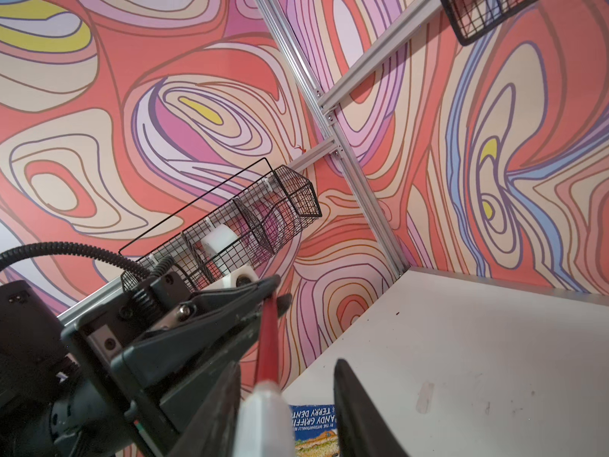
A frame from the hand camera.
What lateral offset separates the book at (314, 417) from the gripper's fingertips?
42 millimetres to the right, approximately.
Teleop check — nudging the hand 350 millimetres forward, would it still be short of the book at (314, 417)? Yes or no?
No.
